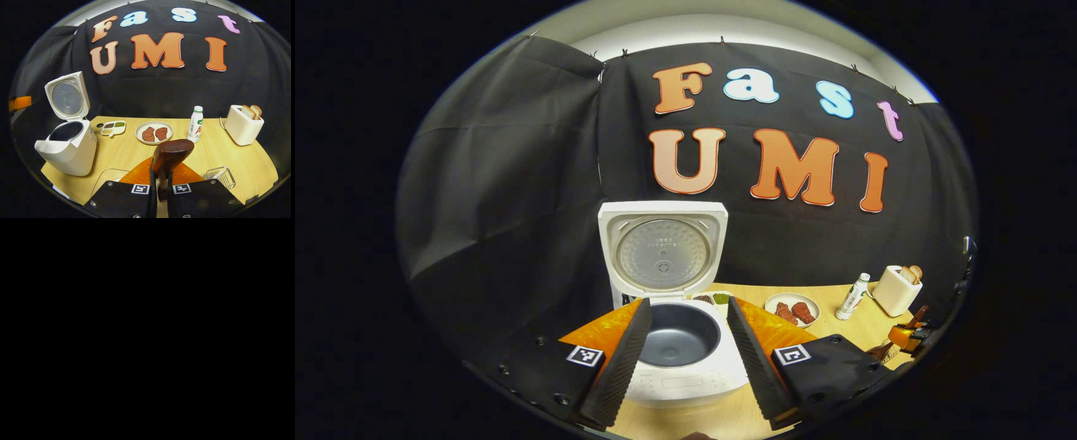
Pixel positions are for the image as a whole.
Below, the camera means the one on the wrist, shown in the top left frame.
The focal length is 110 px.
Am I right that the wooden table located at (216, 148) is closer to the camera than the dark wooden spoon located at (171, 154), or not? Yes or no?
no
What distance separates the white bottle located at (196, 124) from the camera?
roughly 16.8 in
Judging by depth only, is the spot at (226, 157) nearer to the viewer than the spot at (122, 87)? Yes or no?
yes
What distance is the spot at (172, 60) from the camera at?
roughly 25.7 in
Please tell me the depth of the spot at (216, 182) as seen from the camera.
roughly 2.0 in
Which object, the spot at (241, 83) or the spot at (92, 58), has more distance to the camera?
the spot at (92, 58)
How far is the spot at (112, 144) from where the picture was taken?
roughly 21.2 in
